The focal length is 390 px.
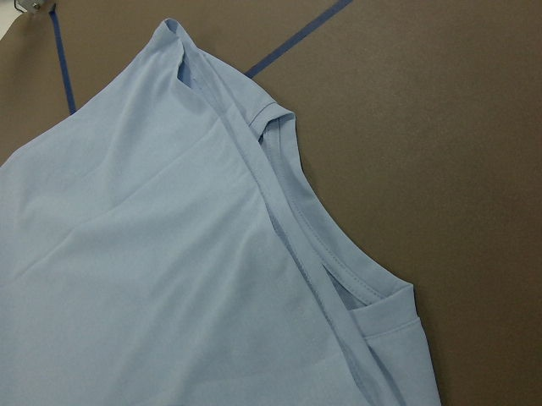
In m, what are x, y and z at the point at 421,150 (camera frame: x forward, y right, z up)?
(0.256, 0.097, 0.034)

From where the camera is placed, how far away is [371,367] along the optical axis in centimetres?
22.5

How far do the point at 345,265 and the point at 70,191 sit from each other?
0.30 meters

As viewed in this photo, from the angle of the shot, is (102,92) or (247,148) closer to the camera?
(247,148)

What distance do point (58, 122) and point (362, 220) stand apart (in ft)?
1.28

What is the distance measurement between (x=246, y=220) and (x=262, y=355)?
96 millimetres

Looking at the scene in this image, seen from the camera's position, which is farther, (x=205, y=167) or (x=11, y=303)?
(x=11, y=303)

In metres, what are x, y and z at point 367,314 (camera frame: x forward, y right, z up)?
(0.236, 0.057, -0.068)

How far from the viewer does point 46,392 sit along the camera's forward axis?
0.33m

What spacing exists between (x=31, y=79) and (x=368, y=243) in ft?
1.69

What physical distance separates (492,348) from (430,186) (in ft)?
0.32

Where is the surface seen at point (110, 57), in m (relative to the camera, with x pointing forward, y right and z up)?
(0.461, -0.190, 0.170)

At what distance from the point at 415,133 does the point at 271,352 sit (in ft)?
0.57

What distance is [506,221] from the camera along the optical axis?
0.723ft

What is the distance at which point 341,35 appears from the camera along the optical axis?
316mm

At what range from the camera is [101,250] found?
35.5 centimetres

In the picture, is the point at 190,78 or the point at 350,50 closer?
the point at 350,50

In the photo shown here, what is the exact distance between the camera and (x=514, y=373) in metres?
0.20

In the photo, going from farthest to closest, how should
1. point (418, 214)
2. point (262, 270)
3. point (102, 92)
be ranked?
point (102, 92)
point (262, 270)
point (418, 214)

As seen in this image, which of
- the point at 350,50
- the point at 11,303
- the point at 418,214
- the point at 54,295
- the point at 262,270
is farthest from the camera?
the point at 11,303

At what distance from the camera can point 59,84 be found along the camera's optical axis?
493 millimetres

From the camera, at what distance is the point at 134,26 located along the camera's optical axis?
0.46m

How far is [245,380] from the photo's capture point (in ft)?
0.84
